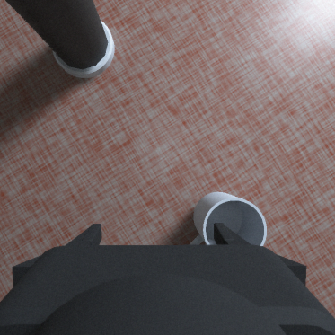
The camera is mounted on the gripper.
I need to move sideways to line up with the mug, and the move is 11 centimeters to the right.
Moving straight along its axis, the tool tip reaches the level of the mug after 24 centimeters.
